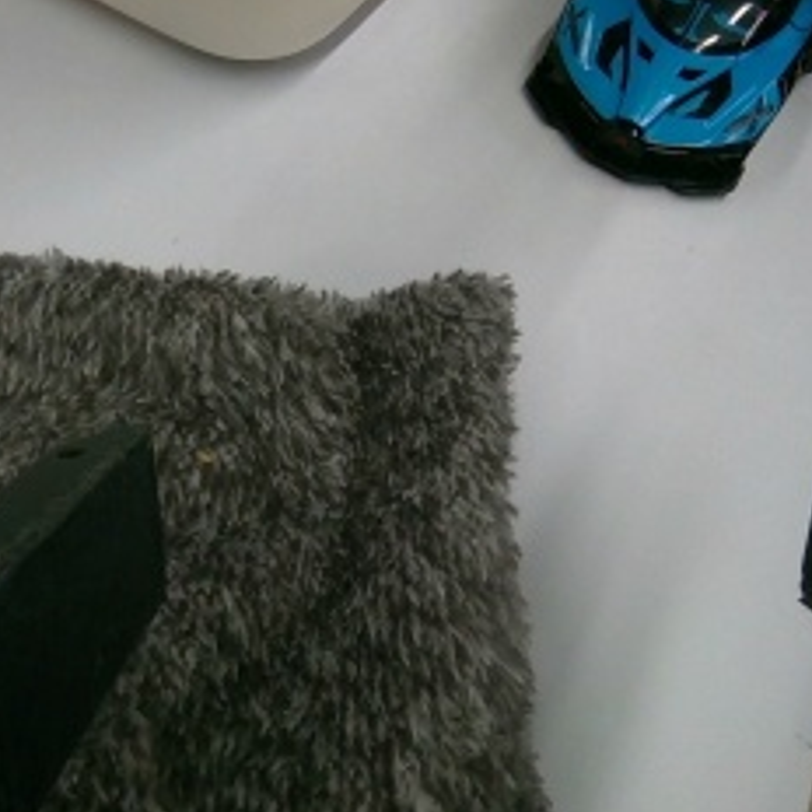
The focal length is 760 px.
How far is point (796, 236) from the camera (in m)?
0.216
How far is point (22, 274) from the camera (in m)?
0.142
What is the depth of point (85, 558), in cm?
7.7
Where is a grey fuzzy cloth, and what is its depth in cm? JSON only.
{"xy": [316, 705], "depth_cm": 11.3}
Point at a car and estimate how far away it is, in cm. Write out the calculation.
Position in the image: (670, 68)
Endpoints: (530, 92), (789, 92)
Apparent size = 789 - 530 = 259 px
Physical size: about 7.2 cm
Distance = focal length * physical size / apparent size = 760 * 7.2 / 259 = 21.1 cm
